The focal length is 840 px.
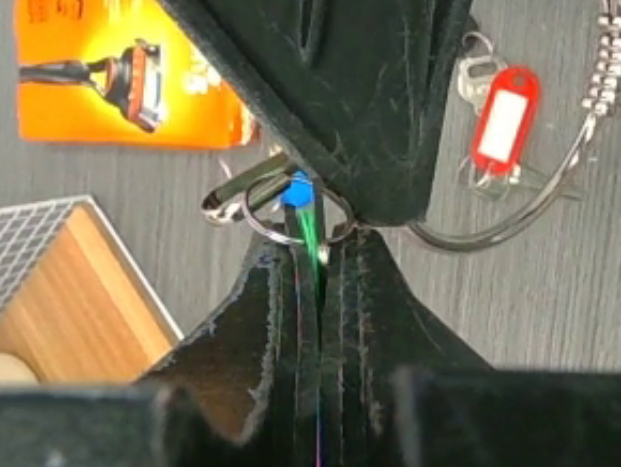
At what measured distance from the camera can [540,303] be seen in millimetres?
371

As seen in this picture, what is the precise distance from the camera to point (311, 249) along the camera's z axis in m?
0.123

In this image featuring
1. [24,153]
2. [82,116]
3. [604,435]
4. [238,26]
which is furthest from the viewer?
[24,153]

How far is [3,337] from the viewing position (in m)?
0.586

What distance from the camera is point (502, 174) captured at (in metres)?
0.368

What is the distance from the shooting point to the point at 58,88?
19.94 inches

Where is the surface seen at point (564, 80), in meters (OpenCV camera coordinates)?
(0.108, -0.065, 0.348)

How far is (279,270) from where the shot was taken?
114 mm

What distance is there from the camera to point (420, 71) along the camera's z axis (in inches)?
5.28

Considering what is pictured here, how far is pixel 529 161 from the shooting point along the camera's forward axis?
363 mm

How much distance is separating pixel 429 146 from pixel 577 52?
23.1cm

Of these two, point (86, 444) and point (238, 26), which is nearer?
point (86, 444)

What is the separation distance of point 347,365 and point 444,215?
0.312m

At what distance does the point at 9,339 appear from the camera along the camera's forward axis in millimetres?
582

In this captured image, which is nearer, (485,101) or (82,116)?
(485,101)

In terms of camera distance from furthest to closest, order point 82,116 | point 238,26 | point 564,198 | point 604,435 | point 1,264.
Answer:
point 1,264, point 82,116, point 564,198, point 238,26, point 604,435

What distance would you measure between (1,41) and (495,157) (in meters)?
0.367

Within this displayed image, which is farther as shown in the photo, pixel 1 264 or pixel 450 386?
pixel 1 264

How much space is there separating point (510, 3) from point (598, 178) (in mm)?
85

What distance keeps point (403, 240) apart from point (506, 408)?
1.227 feet

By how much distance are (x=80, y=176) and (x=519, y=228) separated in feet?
0.966

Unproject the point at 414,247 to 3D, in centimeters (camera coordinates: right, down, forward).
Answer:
(5.0, 0.6, 40.3)

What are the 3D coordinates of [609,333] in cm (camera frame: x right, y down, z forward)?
(12.6, 4.1, 35.5)
